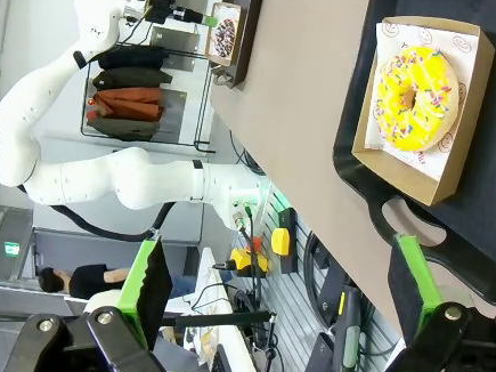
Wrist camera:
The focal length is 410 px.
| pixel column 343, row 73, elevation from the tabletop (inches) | 0.0 |
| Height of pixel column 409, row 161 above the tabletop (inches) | 1.0 |
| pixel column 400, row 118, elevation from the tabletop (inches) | 1.5 |
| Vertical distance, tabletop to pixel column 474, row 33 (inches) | 1.2 |
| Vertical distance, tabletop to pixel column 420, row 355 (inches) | 8.1 |
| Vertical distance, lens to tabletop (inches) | 10.8 |
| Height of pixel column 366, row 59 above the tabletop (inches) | 0.9 |
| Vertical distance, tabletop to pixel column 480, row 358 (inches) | 7.2 |
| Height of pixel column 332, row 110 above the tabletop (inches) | 0.0 |
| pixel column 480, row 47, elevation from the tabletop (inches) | 1.2 |
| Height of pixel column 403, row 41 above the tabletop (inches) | 1.6 |
